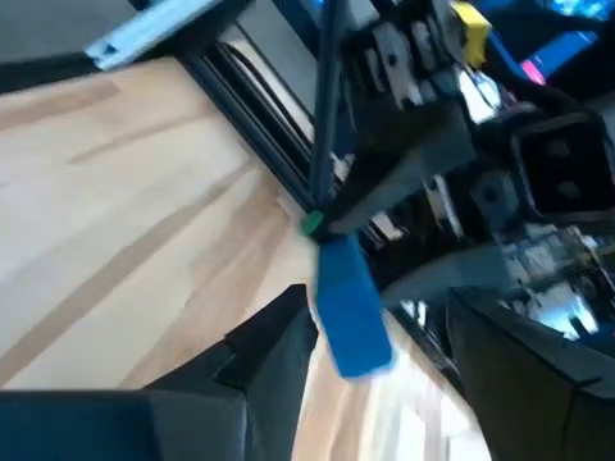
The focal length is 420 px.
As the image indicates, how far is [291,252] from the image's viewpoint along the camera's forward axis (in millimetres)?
450

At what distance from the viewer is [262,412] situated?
6.6 centimetres

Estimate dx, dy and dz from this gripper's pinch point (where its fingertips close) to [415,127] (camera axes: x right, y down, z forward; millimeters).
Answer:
(26, -63, 66)

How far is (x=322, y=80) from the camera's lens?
0.428 meters

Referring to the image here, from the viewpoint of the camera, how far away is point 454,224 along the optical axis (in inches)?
7.64

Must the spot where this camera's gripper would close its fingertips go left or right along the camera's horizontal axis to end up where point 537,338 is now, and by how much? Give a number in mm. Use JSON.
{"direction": "right", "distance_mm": 21}

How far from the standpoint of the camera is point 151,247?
0.323 meters

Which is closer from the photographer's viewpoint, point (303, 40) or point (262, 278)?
point (262, 278)

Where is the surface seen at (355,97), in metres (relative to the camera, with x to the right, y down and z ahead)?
(0.025, -0.067, 0.208)

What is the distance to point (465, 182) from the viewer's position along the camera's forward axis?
0.615ft

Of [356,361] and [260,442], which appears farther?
[356,361]

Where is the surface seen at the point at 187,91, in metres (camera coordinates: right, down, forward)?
(-0.125, -0.147, 0.450)

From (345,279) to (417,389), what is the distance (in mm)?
455

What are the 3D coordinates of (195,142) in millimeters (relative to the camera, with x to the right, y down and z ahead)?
(-109, -86, 420)

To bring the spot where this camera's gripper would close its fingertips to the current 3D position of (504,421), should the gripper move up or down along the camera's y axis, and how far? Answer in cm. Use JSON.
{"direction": "down", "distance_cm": 1.7}

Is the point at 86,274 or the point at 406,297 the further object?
the point at 86,274

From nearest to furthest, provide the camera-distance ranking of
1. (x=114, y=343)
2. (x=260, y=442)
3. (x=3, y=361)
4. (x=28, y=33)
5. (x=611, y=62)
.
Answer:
(x=260, y=442)
(x=611, y=62)
(x=3, y=361)
(x=114, y=343)
(x=28, y=33)

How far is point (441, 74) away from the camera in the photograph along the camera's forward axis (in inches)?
7.15

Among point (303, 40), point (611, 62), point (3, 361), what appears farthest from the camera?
point (303, 40)

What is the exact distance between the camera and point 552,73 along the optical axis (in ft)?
0.707

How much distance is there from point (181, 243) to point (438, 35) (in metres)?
0.252

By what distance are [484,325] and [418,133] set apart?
10.9cm

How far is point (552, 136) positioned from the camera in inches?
6.61

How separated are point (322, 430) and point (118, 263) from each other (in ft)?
0.711

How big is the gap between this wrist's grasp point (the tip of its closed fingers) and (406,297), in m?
0.057

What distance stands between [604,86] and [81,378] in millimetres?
320

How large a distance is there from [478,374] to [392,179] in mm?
90
